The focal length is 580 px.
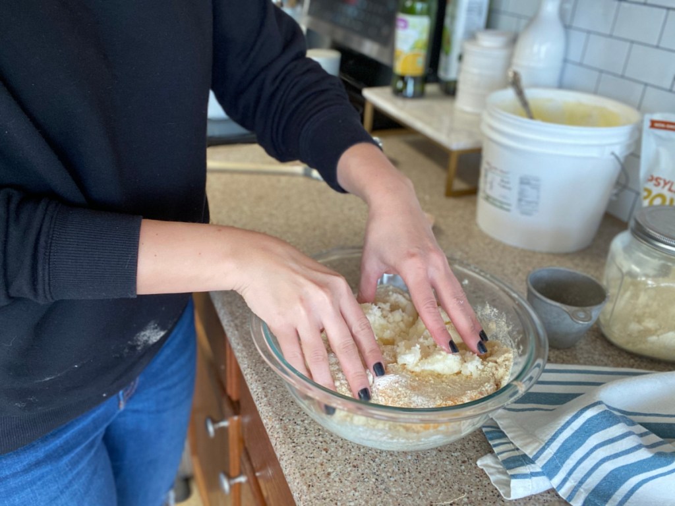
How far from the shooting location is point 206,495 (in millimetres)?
1302

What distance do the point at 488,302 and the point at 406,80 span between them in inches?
27.8

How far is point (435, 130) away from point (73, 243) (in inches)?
30.9

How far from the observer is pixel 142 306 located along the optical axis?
654mm

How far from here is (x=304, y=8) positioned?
1.68 metres

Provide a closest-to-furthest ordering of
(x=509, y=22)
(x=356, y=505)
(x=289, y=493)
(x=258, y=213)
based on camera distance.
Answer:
1. (x=356, y=505)
2. (x=289, y=493)
3. (x=258, y=213)
4. (x=509, y=22)

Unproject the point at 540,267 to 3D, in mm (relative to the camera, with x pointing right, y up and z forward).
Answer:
(314, -22, 896)

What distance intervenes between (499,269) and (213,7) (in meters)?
0.55

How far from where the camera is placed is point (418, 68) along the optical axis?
1.22m

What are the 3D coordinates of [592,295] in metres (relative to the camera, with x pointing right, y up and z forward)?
(0.32, -0.05, 0.73)

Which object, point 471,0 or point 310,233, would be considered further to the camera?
point 471,0

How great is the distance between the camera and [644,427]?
1.82 feet

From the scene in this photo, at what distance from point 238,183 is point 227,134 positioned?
17cm

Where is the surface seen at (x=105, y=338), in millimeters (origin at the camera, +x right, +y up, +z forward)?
(-252, -93, 627)

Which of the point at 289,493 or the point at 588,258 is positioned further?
the point at 588,258

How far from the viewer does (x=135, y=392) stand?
812 mm

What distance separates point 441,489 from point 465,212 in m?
0.62

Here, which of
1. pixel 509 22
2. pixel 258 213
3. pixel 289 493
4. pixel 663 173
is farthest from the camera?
pixel 509 22

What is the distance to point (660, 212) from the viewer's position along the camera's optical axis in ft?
2.25

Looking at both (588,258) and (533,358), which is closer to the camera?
(533,358)

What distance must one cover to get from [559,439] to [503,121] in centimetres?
51

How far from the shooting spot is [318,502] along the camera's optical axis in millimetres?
507

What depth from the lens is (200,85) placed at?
26.3 inches
